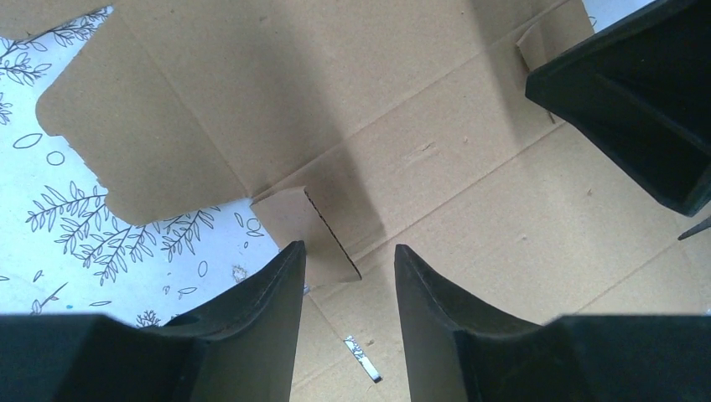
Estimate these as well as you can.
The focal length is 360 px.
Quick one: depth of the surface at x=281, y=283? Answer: Approximately 10 cm.
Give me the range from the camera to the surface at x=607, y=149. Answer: Close to 13 cm.
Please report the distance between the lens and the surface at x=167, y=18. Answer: 14 cm from the camera.
